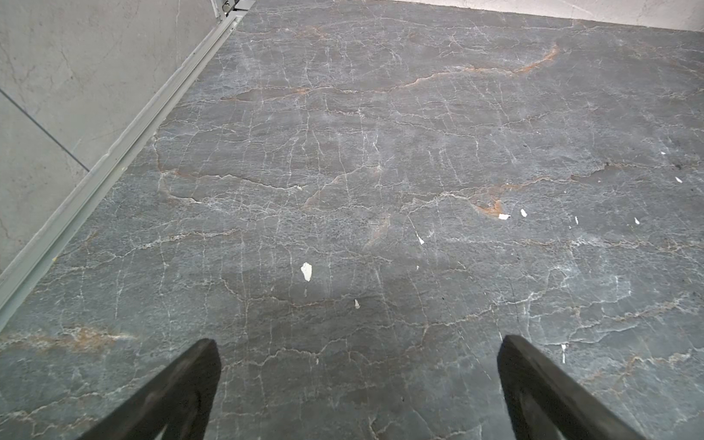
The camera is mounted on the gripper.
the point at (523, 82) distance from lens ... 0.253 metres.
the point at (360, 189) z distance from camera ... 0.198 metres.
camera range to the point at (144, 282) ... 0.170 metres.
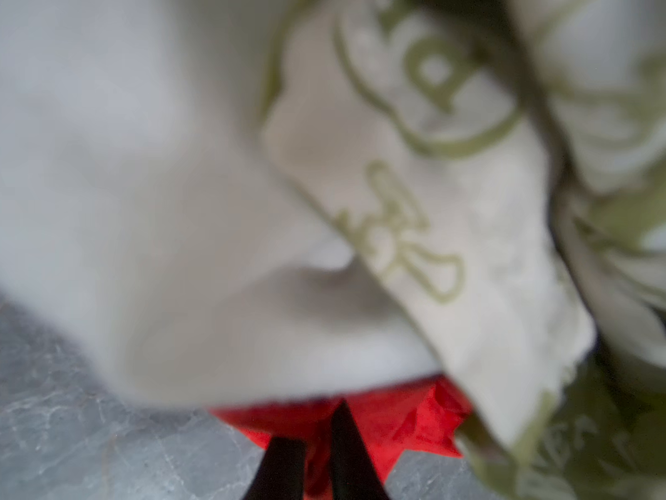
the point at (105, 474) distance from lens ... 0.094 metres.
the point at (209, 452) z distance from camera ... 0.109 metres.
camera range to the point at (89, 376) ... 0.094 metres.
